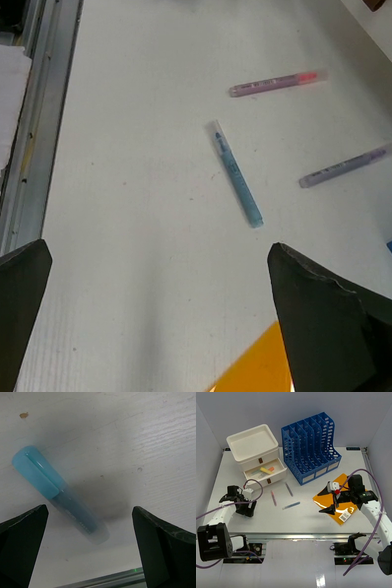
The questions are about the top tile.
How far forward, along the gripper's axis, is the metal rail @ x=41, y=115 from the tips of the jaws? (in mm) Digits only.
253
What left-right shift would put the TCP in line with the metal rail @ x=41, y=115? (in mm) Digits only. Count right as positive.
-137
